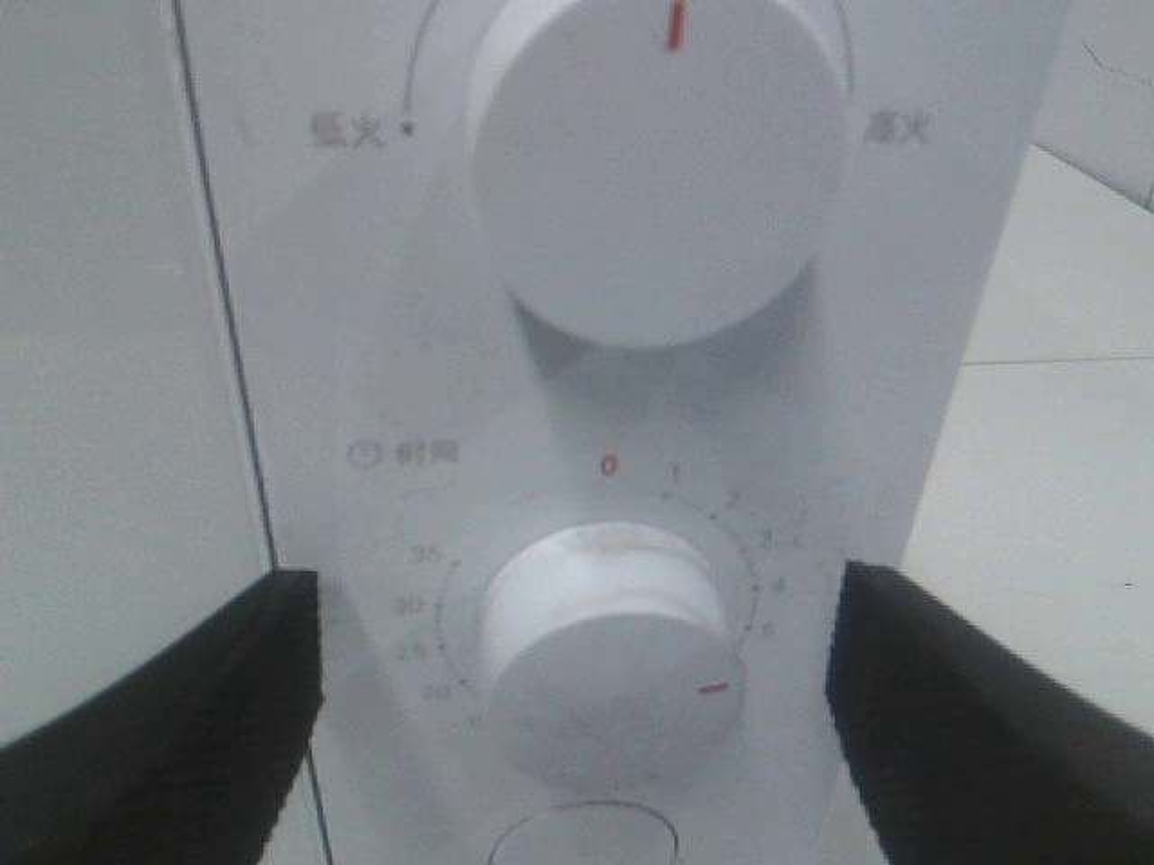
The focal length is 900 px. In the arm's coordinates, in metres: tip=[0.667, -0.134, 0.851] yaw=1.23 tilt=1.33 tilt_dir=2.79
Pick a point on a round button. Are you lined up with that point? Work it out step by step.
Round button: at (590, 833)
Going straight down, the gripper lands at: (578, 630)
Gap right in the image ≈ 0.008 m
Gap up in the image ≈ 0.011 m (measured parallel to the ground, though from here the point appears below the landing spot)
Image right, in the arm's axes = (cos(yaw), sin(yaw)) = (cos(1.23), sin(1.23)) = (0.334, 0.942)
Image up, in the arm's axes = (-sin(yaw), cos(yaw)) = (-0.942, 0.334)
Move = gap right × image right + gap up × image up = 0.008 × (0.334, 0.942) + 0.011 × (-0.942, 0.334) = (-0.008, 0.011) m
Goal = tip + move = (0.667, -0.134) + (-0.008, 0.011) = (0.659, -0.123) m
Distance to move = √((-0.008)² + 0.011²) = 0.014 m
Lined up (within 0.02 m)? 0.014 < 0.02, so yes
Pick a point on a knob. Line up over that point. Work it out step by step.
Knob: at (610, 665)
Going straight down, the gripper lands at: (578, 630)
Gap right in the image ≈ 0.005 m
Gap up in the image ≈ -0.001 m
Image right, in the arm's axes = (cos(yaw), sin(yaw)) = (cos(1.23), sin(1.23)) = (0.334, 0.942)
Image up, in the arm's axes = (-sin(yaw), cos(yaw)) = (-0.942, 0.334)
Move = gap right × image right + gap up × image up = 0.005 × (0.334, 0.942) + (-0.001) × (-0.942, 0.334) = (0.003, 0.004) m
Goal = tip + move = (0.667, -0.134) + (0.003, 0.004) = (0.670, -0.130) m
Distance to move = √(0.003² + 0.004²) = 0.005 m
Already lined up (within 0.02 m)? 0.005 < 0.02, so yes
